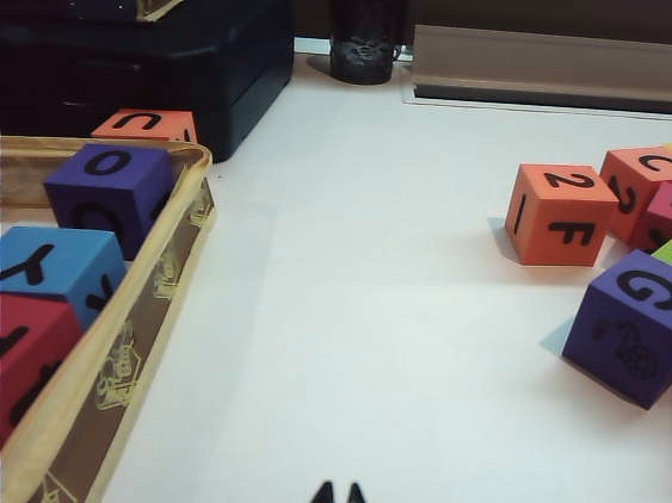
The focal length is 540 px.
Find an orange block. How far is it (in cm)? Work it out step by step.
Location: (561, 205)
Opposite edges: (508, 213), (611, 216)
Apparent span = √((611 − 508)² + (216 − 213)²) = 103 px
True span ≈ 7.0 cm
Depth = focal length × true span / apparent span = 540 × 7.0 / 103 = 36.7 cm
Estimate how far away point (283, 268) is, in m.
0.339
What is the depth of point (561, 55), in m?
0.664
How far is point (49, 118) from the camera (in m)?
0.410
